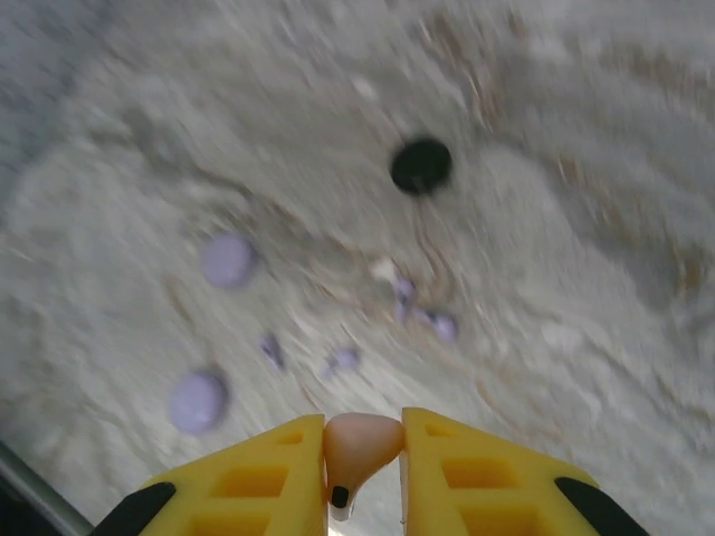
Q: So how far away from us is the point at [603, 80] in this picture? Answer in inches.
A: roughly 12.7 inches
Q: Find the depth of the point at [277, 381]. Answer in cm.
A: roughly 34.7 centimetres
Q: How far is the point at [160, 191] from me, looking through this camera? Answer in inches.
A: roughly 18.3 inches
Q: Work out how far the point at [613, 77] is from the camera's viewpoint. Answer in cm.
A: roughly 32.0 centimetres
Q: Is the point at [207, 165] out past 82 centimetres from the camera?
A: no
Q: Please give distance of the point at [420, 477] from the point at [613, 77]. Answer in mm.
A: roughly 357 millimetres
